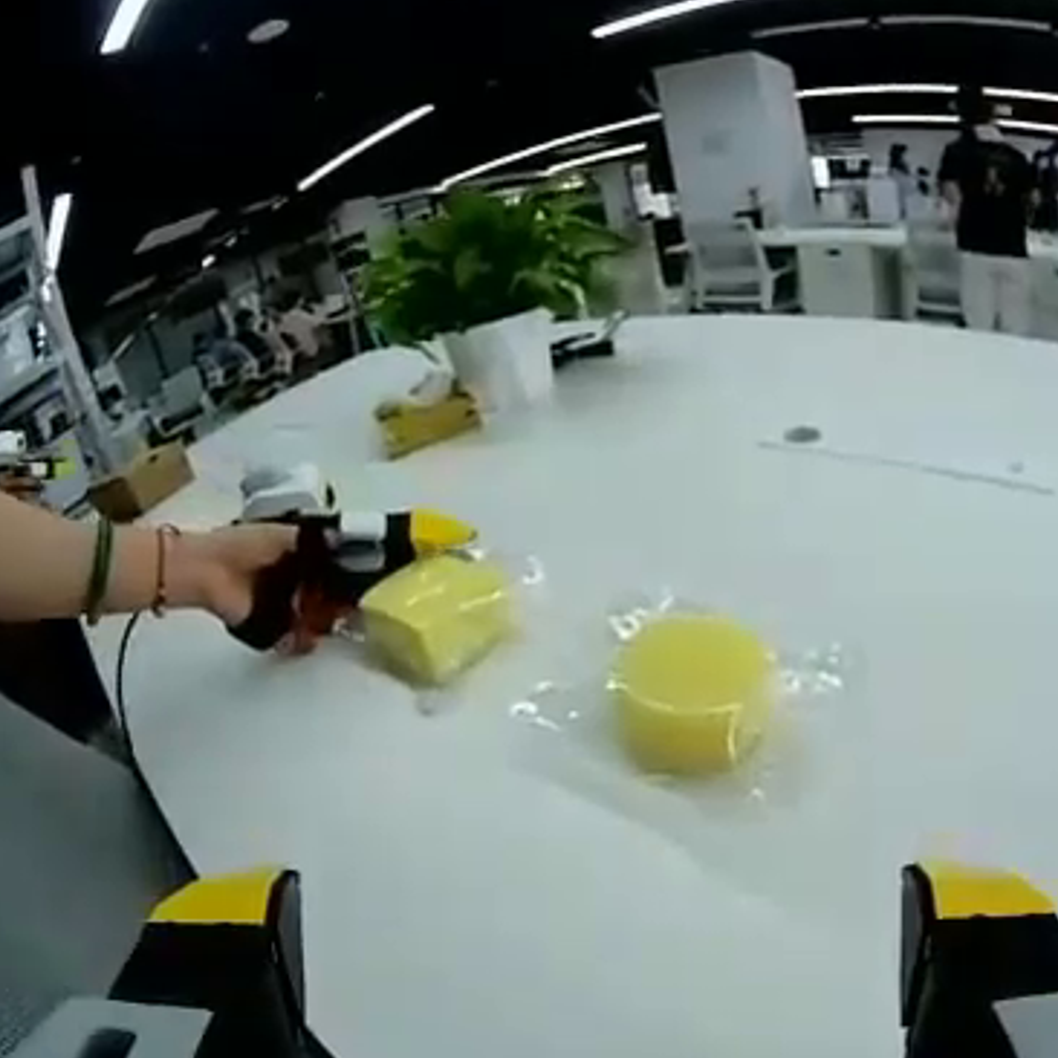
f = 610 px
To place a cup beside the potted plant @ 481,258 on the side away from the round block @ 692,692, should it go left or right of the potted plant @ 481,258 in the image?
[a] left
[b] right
a
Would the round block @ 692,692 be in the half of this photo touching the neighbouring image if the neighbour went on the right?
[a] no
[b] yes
b
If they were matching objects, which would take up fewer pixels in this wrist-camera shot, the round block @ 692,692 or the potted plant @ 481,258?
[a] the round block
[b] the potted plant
b
